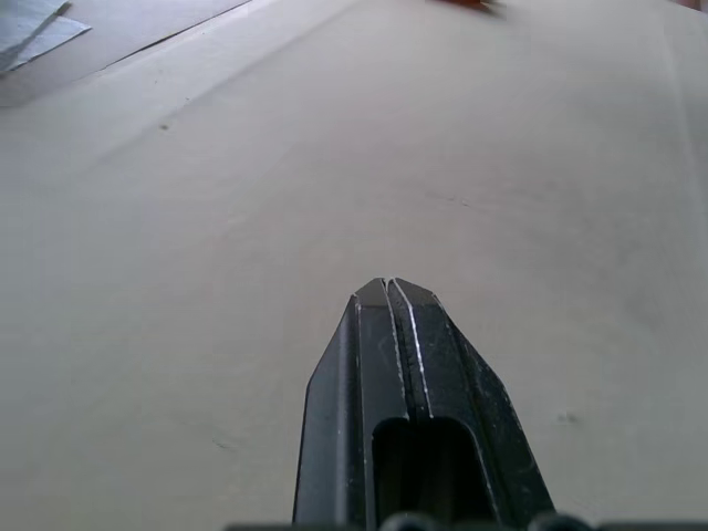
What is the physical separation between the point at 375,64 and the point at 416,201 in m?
0.130

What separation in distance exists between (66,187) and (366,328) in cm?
16.8

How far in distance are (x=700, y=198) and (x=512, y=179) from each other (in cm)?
12.6

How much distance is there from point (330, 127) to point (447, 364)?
0.196m

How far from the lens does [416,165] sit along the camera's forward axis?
0.762 feet

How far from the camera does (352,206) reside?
0.669 ft

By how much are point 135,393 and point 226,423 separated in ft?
0.096

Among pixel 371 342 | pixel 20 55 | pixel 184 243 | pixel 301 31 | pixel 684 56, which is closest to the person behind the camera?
pixel 371 342

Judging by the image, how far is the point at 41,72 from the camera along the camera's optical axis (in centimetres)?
22.2

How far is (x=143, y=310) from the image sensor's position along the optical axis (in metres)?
0.151

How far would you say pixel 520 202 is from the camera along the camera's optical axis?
23.0 centimetres

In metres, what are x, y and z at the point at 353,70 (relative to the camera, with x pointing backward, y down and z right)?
(-0.281, -0.125, 0.000)

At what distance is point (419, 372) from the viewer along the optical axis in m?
0.063

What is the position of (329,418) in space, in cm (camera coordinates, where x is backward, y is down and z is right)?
(-6.2, 2.2, -0.3)

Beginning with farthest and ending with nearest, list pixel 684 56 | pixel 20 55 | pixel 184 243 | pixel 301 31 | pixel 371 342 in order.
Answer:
pixel 684 56, pixel 301 31, pixel 20 55, pixel 184 243, pixel 371 342

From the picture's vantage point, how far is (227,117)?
22.6cm

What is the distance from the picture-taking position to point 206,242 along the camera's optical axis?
0.175 m

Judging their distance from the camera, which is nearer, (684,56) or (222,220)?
(222,220)

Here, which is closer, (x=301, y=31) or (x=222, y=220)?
(x=222, y=220)

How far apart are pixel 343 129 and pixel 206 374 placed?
153 millimetres

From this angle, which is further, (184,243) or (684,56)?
(684,56)

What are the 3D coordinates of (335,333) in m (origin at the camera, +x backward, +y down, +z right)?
(-0.077, 0.012, -0.003)

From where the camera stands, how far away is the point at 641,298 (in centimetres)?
20.2
